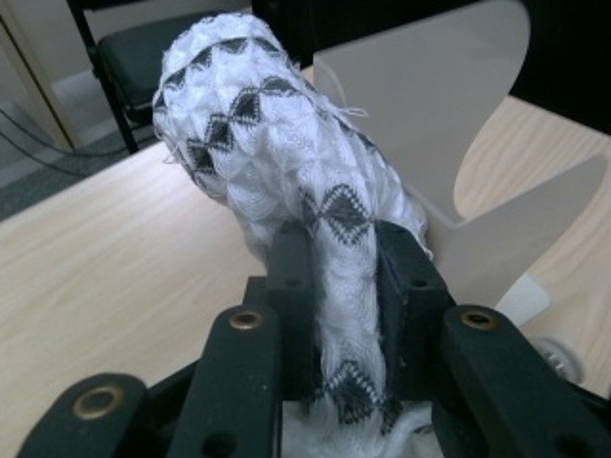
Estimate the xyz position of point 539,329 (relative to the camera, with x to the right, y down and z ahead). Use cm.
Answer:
(15.1, 6.5, 26.8)

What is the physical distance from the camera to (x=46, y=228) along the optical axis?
0.331 metres

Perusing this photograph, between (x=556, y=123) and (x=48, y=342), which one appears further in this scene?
(x=556, y=123)

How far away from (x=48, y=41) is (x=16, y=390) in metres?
1.322

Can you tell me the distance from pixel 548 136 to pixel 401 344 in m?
0.404

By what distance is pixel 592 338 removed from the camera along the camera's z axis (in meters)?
0.263

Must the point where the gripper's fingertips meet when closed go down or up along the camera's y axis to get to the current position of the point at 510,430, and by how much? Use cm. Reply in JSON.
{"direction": "down", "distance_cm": 1.7}

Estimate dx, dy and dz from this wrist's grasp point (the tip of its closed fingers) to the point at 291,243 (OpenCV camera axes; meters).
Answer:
(-0.011, -0.004, -0.026)

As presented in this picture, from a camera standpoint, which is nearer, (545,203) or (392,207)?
(392,207)

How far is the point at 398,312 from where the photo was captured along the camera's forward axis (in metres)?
0.077

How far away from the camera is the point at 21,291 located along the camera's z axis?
0.962 feet

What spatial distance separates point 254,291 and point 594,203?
0.356 m

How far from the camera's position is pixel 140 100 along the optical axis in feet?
2.933

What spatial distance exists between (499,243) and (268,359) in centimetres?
12.1

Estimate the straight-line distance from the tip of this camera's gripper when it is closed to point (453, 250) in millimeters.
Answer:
44

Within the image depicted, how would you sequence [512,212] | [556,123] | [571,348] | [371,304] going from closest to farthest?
[371,304] → [512,212] → [571,348] → [556,123]

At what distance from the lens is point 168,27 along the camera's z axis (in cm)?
108.8

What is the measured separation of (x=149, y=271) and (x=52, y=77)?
1.294 metres

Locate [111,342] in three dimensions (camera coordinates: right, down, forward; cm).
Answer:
(-12.6, 7.4, 26.6)

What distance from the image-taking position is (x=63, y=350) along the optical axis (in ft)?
0.864

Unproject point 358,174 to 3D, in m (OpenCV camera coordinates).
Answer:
(0.011, -0.011, 0.087)

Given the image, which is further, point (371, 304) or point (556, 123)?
point (556, 123)

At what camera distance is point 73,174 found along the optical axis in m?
1.328

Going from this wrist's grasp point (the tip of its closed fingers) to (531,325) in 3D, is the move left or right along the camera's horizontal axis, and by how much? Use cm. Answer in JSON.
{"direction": "right", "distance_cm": 13.9}

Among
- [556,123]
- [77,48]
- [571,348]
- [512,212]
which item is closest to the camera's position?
[512,212]

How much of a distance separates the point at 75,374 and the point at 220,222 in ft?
0.476

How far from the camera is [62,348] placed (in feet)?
0.866
